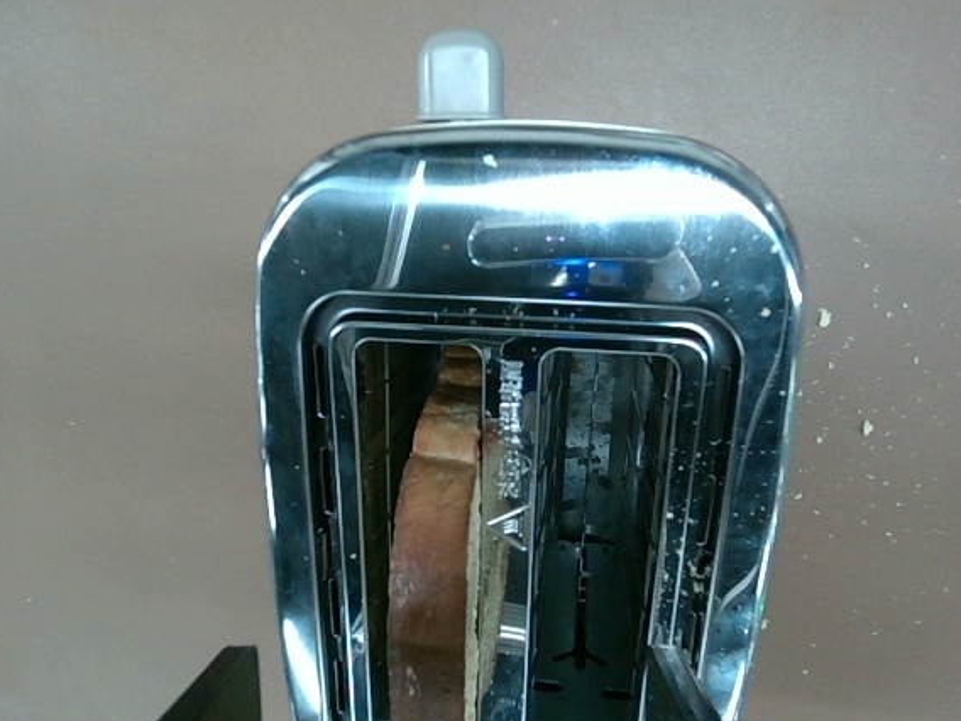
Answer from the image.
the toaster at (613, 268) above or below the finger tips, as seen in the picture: above
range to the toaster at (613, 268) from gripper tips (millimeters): 106
